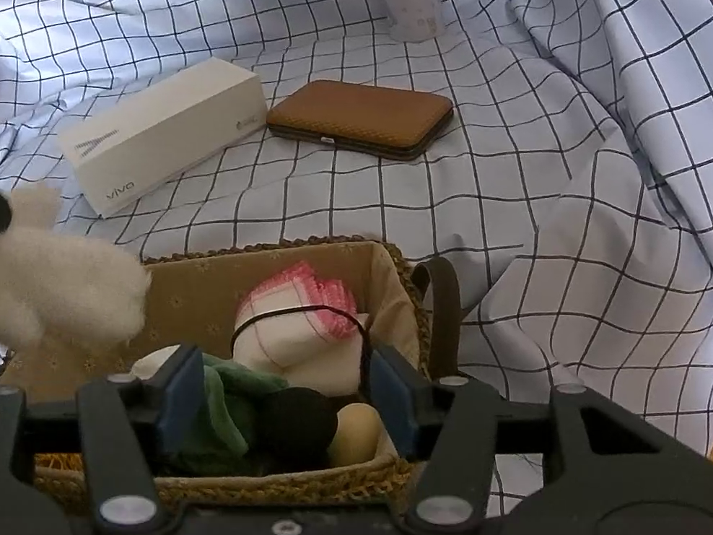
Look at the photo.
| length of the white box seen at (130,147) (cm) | 17.8 |
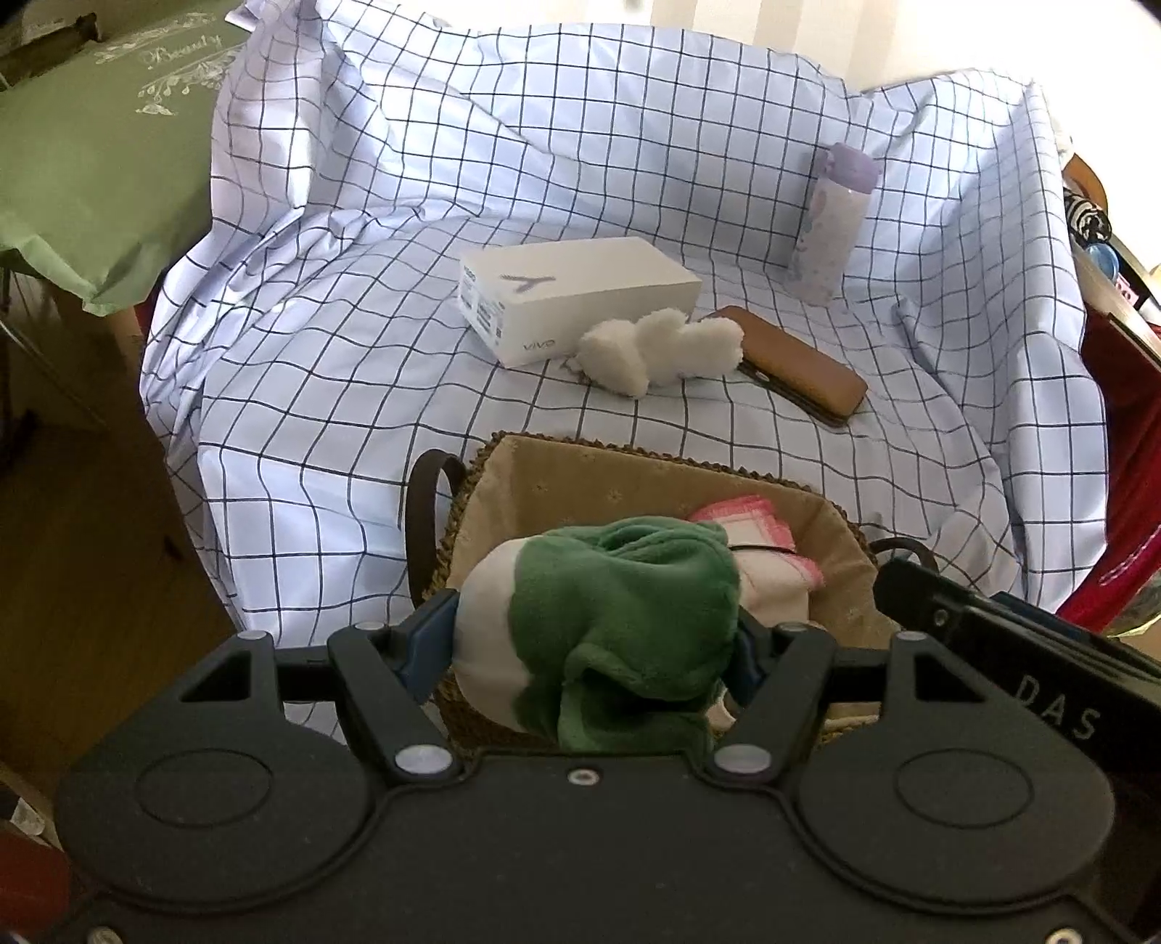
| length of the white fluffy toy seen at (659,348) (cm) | 11.4 |
